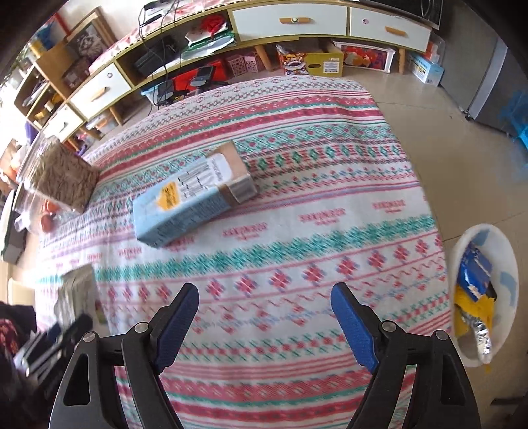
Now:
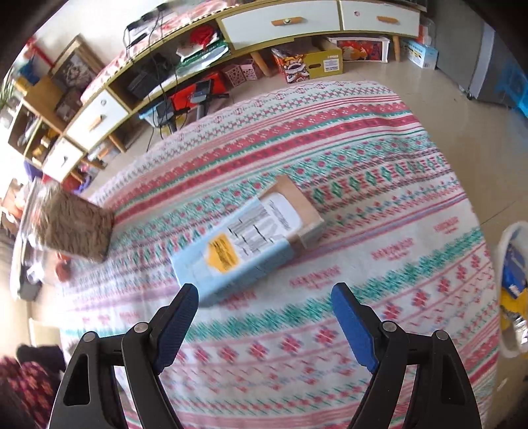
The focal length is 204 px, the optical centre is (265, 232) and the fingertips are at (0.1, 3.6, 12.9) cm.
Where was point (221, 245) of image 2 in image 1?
[170, 190]
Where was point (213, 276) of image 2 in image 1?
[158, 213]
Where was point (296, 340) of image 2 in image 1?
[220, 285]
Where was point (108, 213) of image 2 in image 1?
[94, 170]
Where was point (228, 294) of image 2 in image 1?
[172, 236]
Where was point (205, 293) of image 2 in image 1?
[150, 228]
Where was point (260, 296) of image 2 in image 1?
[197, 242]
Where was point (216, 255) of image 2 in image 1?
[165, 198]
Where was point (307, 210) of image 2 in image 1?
[239, 166]
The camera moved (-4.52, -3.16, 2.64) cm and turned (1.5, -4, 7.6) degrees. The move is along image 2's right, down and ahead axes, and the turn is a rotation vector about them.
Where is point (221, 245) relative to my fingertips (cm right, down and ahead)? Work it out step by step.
Same point in image 1: (170, 190)
Lens distortion: too large to triangulate
Depth by eye ~ 14.5 cm
Right of the camera = (x - centre x) * depth / focal length = (221 - 265) * 14.5 / 204 = -3.1 cm
Down from the camera = (y - centre y) * depth / focal length = (245 - 232) * 14.5 / 204 = 0.9 cm
From the fingertips = (right, down, depth) - fingertips = (-3.1, 0.9, 14.5) - (0.1, 3.6, 12.9) = (-3.2, -2.7, 1.6) cm
Between the fingers? no
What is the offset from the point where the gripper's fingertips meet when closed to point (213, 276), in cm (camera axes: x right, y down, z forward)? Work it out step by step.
Same point in image 1: (158, 213)
Lens distortion: significant, but it mostly cancels in the depth
Without the rotation = (158, 213) rotated by (-1.5, 4, -7.6) degrees = (174, 232)
Shift in y = 232 - 276 = -44 px
Pixels from centre = 232 - 232 = 0 px
Depth = (focal length * move down - pixels from centre * move ahead) / shift = (204 * (-3.16) - 0 * 2.64) / (-44) = (-644.64 - 0) / (-44) = -644.64 / (-44) = 14.7 cm
Right of the camera ~ -3.9 cm
Down from the camera ~ 3.3 cm
From the fingertips = (right, down, depth) - fingertips = (-3.9, 3.3, 14.7) - (0.1, 3.6, 12.9) = (-4.0, -0.3, 1.8) cm
Between the fingers? no
